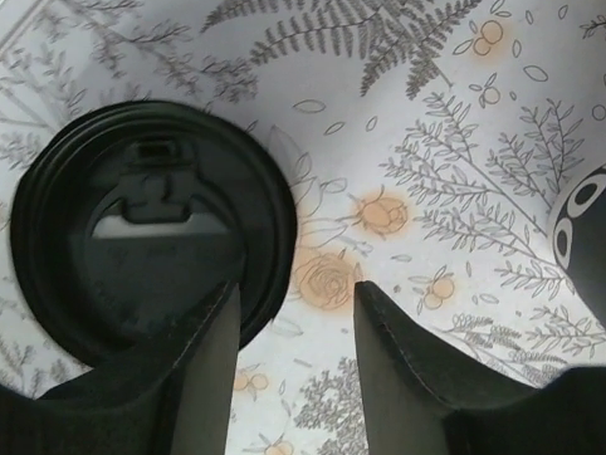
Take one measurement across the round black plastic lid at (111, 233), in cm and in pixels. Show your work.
Physical span ≈ 9.6 cm
Edge pixels: (12, 246), (295, 210)
Span in the image = √((295 - 12)² + (246 - 210)²) = 285 px
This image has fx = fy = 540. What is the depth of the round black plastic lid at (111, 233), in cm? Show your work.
Depth = focal length · physical span / span in the image = 540 · 9.6 / 285 = 18.2 cm
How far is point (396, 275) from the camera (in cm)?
24.1
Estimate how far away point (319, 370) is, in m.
0.26
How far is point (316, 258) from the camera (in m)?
0.24
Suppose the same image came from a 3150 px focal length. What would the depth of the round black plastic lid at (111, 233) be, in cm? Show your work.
Depth = focal length · physical span / span in the image = 3150 · 9.6 / 285 = 106.1 cm
